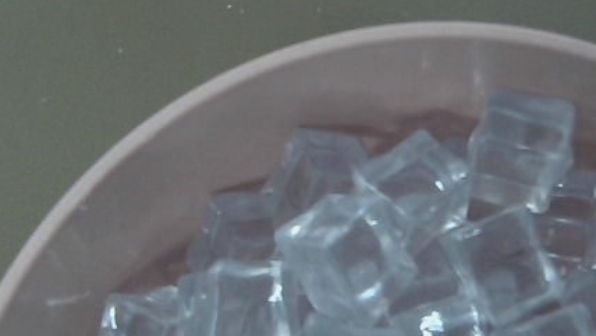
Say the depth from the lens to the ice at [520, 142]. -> 0.154 m
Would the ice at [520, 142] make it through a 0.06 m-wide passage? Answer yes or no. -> yes
